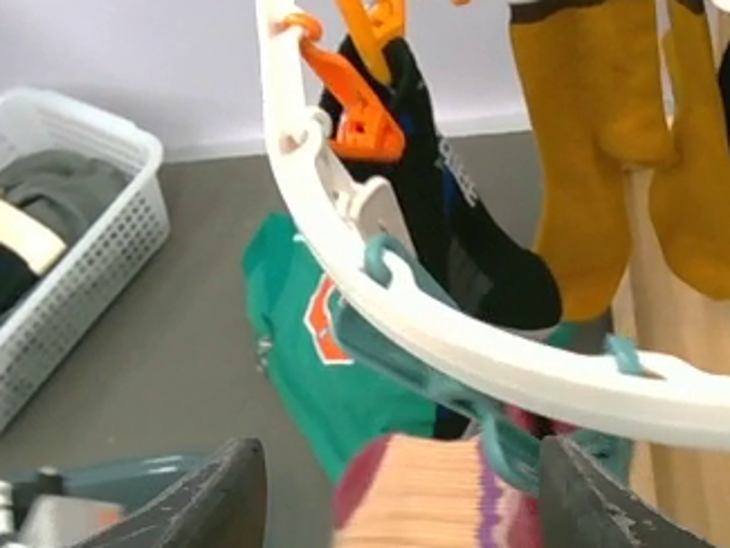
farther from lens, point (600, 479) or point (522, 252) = point (522, 252)
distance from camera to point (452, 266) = 44.7 centimetres
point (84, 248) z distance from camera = 77.6 centimetres
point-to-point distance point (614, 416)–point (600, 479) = 4.7 centimetres
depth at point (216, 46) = 87.0 centimetres
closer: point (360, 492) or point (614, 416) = point (614, 416)
